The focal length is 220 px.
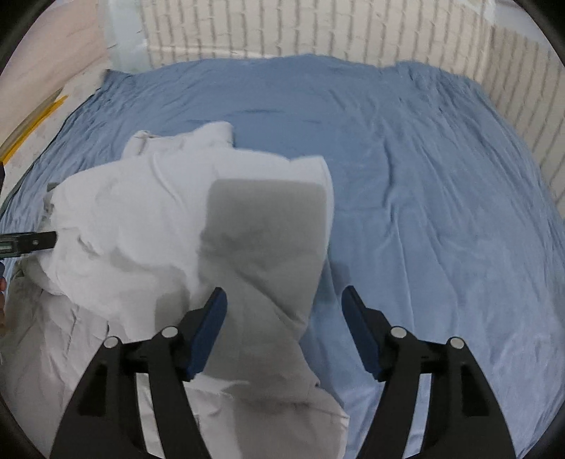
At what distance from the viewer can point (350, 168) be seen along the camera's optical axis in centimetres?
33.2

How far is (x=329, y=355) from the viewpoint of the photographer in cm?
18.8

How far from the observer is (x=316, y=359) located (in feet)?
0.61

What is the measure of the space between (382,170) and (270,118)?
257mm

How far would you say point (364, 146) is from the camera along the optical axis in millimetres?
365

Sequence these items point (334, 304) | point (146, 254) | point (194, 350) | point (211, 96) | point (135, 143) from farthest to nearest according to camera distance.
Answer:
1. point (211, 96)
2. point (135, 143)
3. point (334, 304)
4. point (146, 254)
5. point (194, 350)

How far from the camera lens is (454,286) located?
0.21 metres

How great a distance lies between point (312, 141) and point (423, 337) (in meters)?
0.35

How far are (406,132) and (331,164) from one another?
0.24 metres

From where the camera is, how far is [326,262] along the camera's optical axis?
245mm

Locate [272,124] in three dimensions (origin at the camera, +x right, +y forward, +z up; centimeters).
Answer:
(-2.7, 40.7, 22.1)

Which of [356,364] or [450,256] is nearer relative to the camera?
[356,364]

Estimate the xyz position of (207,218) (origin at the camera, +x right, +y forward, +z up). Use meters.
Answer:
(-0.065, 0.173, 0.013)

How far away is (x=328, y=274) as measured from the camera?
0.24 metres

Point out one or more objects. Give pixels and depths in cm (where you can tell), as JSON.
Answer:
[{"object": "blue sheet", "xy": [423, 176], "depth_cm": 32.3}, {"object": "white brick-pattern wall", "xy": [282, 28]}]

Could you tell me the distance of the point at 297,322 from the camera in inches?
6.14

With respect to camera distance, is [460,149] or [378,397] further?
[460,149]
